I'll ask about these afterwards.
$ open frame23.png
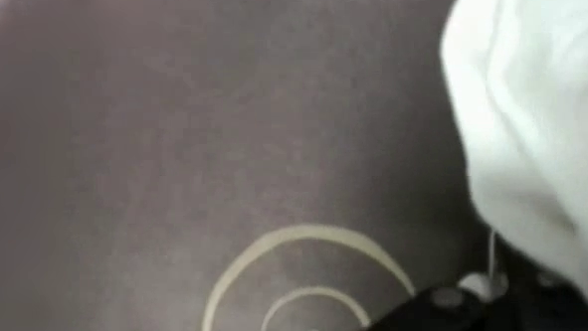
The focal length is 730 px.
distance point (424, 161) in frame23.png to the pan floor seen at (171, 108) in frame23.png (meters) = 0.062
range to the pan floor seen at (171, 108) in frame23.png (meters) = 0.185
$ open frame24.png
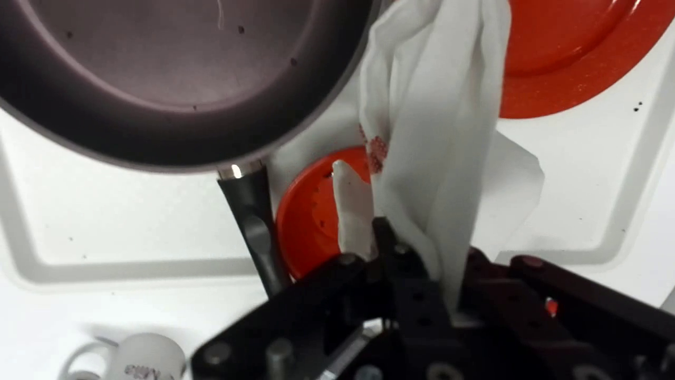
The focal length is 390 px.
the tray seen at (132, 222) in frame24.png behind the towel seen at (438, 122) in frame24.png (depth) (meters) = 0.248
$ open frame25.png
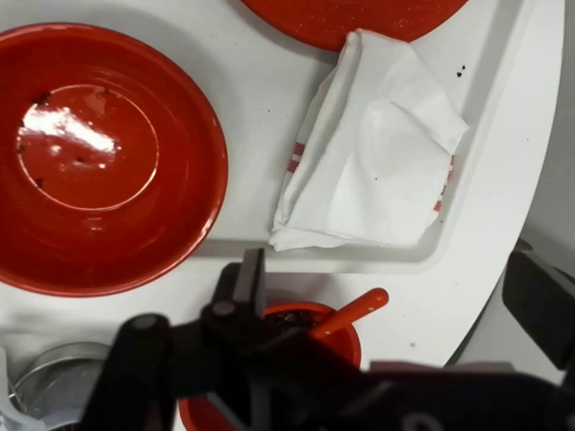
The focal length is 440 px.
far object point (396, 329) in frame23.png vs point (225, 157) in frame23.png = point (225, 157) in frame23.png
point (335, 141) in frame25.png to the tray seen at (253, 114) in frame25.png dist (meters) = 0.070
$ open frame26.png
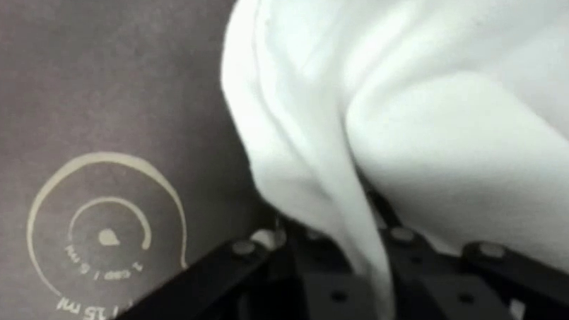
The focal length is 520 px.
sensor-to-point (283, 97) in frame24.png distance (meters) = 0.329
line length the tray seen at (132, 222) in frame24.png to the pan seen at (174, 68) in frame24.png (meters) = 0.163
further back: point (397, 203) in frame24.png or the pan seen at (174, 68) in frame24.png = pan seen at (174, 68) in frame24.png
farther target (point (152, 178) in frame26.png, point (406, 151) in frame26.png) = point (152, 178) in frame26.png
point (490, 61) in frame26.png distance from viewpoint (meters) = 0.154
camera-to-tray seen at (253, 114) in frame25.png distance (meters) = 0.333
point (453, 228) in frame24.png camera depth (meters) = 0.128
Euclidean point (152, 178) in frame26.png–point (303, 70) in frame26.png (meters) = 0.069
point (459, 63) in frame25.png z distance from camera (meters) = 0.377
